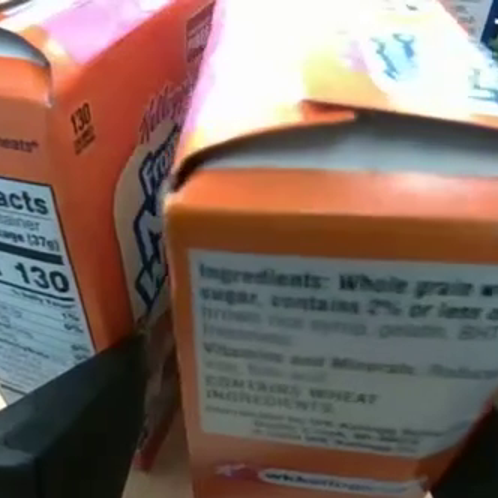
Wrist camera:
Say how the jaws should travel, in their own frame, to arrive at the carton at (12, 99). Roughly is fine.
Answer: About 4 cm to the left, 6 cm up and 3 cm back.
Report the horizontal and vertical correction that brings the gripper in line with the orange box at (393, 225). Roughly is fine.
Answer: 0 cm to the right and 4 cm up should do it.
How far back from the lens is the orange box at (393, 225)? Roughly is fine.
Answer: About 4 cm.
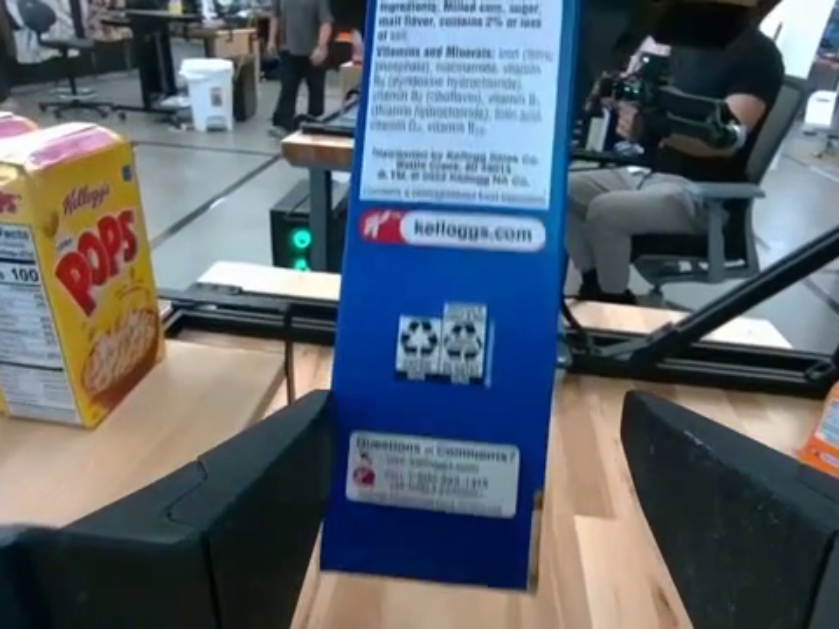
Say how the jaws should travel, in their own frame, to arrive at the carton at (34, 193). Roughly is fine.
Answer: About 17 cm to the left, 3 cm up and 12 cm forward.
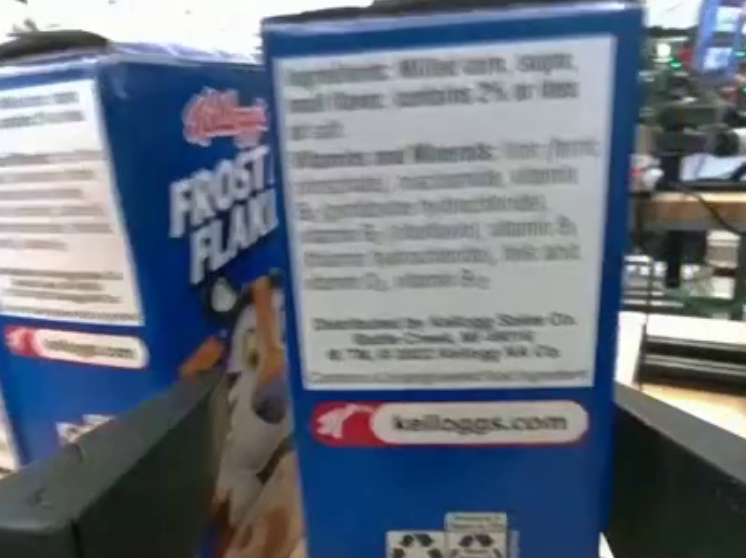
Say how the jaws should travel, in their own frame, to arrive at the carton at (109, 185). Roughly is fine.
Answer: About 5 cm to the left, 4 cm up and 0 cm forward.
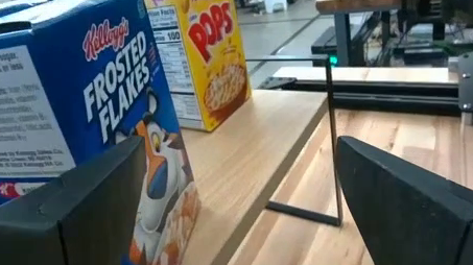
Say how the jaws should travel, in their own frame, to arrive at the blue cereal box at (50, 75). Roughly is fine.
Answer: About 6 cm to the left, 3 cm up and 0 cm back.
